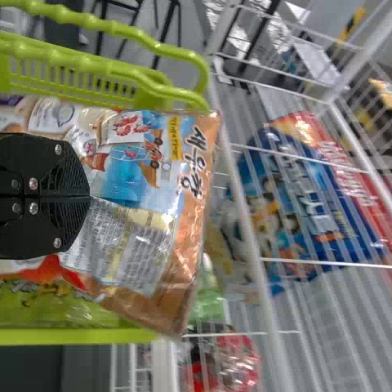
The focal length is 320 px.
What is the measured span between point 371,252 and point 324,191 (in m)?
0.104

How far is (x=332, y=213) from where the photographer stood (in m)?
0.460

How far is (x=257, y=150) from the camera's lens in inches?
21.54

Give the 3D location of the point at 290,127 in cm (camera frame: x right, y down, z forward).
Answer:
(15.6, -11.4, 53.2)

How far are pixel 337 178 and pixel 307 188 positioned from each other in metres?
0.049

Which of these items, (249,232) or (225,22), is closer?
(249,232)

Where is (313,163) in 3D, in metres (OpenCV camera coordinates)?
(0.179, -0.051, 0.491)

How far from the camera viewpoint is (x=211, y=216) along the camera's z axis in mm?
622

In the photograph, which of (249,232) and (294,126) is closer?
(249,232)

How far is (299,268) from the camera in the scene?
462 mm

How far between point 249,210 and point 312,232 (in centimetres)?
11.7

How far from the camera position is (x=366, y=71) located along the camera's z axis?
1.407 m

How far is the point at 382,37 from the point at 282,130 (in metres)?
0.210

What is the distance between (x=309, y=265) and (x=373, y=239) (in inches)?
3.57

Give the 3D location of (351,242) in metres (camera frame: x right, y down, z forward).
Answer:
(0.212, 0.063, 0.439)

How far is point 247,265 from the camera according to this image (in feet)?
1.723

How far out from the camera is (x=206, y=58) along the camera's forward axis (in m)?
0.501

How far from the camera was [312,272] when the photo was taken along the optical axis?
1.487 feet

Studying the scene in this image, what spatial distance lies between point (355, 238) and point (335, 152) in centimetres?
14.6

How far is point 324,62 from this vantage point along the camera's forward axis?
207.5cm
